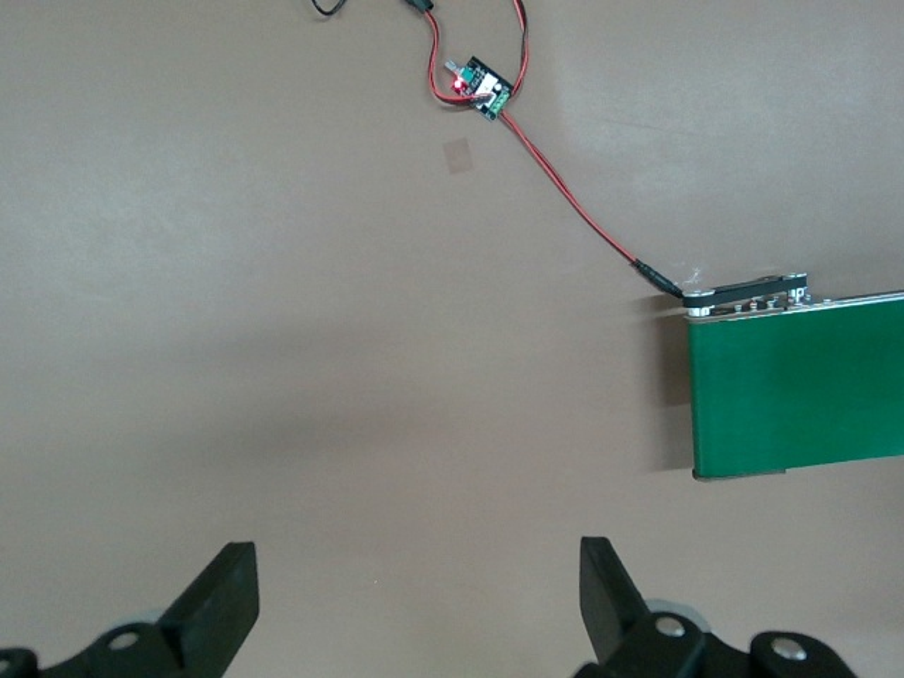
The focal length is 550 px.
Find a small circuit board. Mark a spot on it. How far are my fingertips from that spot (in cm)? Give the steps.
Where the fingertips would meet: pixel (421, 552), depth: about 16.4 cm
Small circuit board: pixel (475, 78), depth: about 49.7 cm
Ahead = object depth - fingertip depth = 49.7 - 16.4 = 33.3 cm
Right of the fingertips: about 2.8 cm
Down from the fingertips: about -30.6 cm
Total distance = sqrt(ahead^2 + right^2 + down^2) = sqrt(33.3^2 + 2.8^2 + (-30.6)^2) = 45.3 cm
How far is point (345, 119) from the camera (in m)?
0.516
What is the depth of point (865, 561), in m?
0.600
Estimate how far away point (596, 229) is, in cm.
53.2
